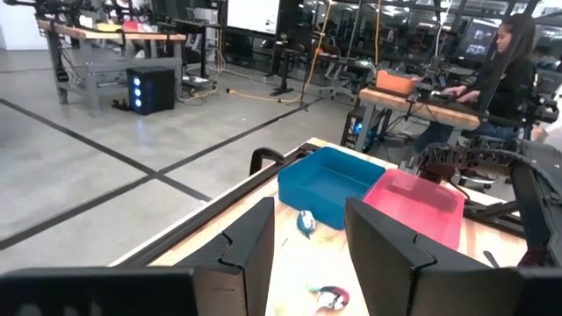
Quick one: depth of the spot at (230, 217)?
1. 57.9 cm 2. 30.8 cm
1
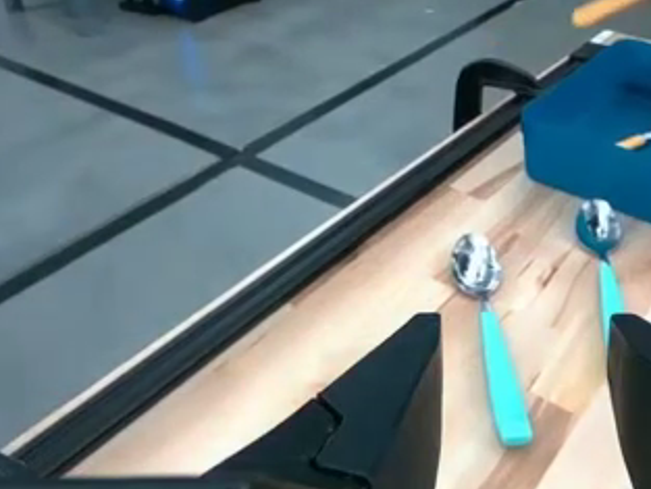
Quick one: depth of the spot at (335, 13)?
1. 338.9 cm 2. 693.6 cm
1
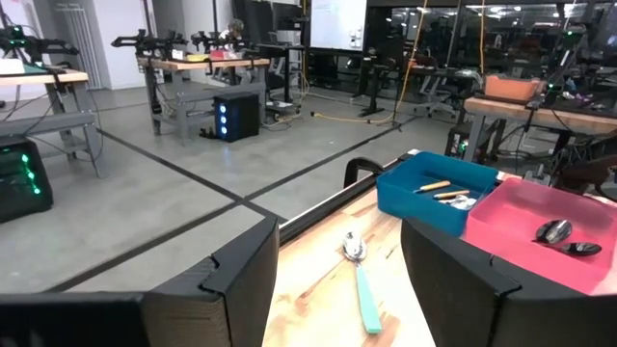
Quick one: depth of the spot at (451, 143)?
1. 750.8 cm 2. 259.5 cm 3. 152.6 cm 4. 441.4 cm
2
